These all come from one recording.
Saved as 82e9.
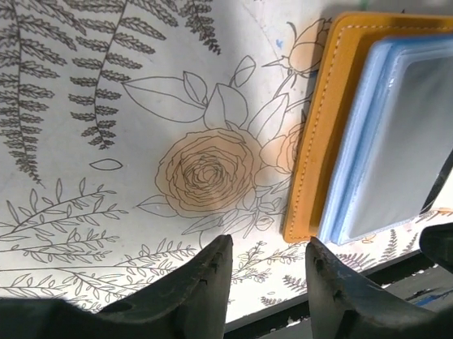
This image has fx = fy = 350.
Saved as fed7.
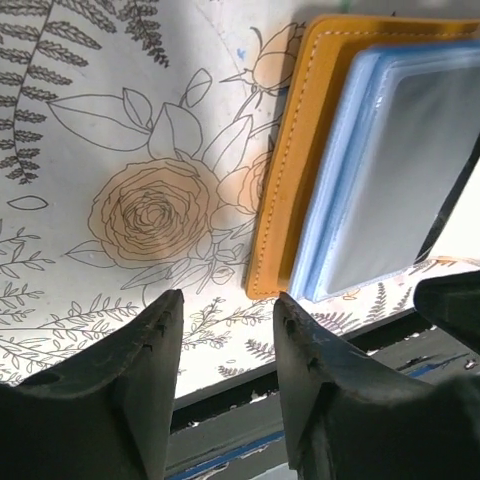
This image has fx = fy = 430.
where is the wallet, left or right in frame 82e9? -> right
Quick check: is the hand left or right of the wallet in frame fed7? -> left
